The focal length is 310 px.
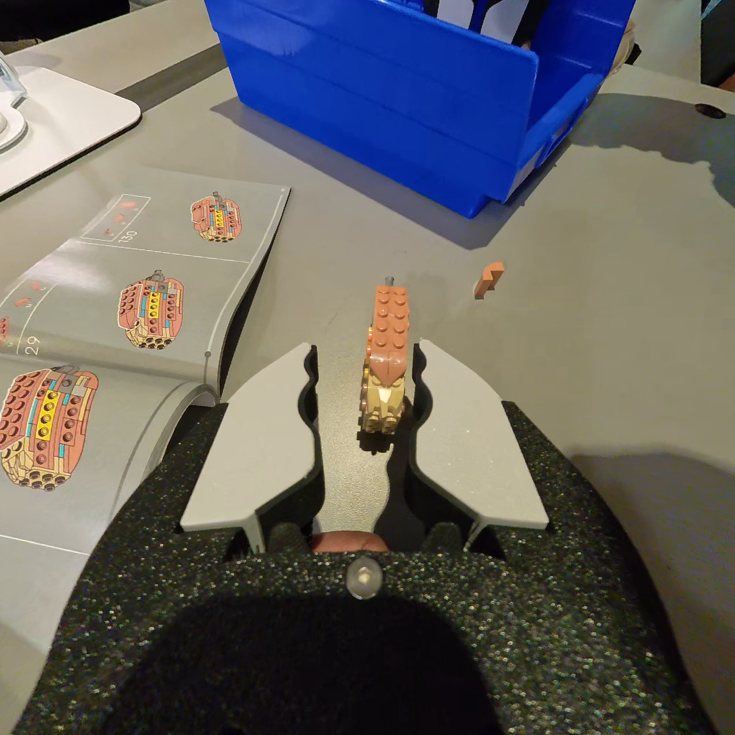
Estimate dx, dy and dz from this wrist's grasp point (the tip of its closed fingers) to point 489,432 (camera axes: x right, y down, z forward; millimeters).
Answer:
(33, 27, -62)

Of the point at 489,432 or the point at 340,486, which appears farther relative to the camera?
the point at 340,486

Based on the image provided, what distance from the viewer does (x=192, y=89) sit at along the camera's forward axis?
317mm

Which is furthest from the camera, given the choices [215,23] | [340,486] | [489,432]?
[215,23]

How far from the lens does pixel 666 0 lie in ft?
2.654

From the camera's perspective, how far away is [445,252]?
0.231 m

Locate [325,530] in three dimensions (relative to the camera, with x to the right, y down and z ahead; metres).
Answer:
(-0.019, 0.075, 0.142)

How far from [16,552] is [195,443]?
105mm

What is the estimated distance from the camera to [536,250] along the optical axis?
0.237m

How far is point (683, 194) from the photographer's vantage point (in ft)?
0.931

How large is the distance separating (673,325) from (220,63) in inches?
19.93

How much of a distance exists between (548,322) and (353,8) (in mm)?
227

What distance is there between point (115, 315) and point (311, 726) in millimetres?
197

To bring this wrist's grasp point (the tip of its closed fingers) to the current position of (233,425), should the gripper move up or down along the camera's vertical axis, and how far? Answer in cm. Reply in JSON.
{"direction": "down", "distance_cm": 2.5}

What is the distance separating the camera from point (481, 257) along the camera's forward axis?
0.756 ft

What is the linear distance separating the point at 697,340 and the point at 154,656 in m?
0.305

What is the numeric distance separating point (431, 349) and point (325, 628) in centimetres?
9.1

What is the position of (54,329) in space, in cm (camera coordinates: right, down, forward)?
(-16.5, -2.0, 16.2)

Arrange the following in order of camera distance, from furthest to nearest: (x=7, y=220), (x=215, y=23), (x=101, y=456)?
1. (x=215, y=23)
2. (x=7, y=220)
3. (x=101, y=456)

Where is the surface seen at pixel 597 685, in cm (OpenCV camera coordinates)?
(2.9, 4.1, 4.0)

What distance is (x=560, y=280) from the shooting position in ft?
0.738

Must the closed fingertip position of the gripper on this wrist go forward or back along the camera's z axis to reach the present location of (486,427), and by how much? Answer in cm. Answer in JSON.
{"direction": "back", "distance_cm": 6.0}

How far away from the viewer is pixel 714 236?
10.21 inches

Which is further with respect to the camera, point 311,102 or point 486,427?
point 311,102

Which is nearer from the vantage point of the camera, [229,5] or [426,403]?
[426,403]

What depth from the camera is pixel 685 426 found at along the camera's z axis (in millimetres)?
177

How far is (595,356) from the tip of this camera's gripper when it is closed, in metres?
0.155
